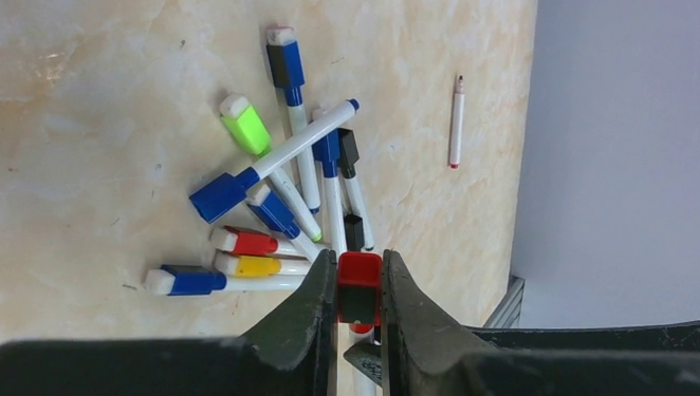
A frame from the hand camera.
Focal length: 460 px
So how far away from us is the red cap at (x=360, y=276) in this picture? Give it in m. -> About 0.13 m from the camera.
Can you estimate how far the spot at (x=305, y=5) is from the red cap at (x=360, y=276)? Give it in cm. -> Just about 18 cm.
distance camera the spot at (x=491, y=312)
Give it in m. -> It's 0.68 m away.
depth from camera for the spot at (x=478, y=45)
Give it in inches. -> Around 17 in.
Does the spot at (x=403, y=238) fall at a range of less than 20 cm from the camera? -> Nope.
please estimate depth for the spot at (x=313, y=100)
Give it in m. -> 0.27 m.
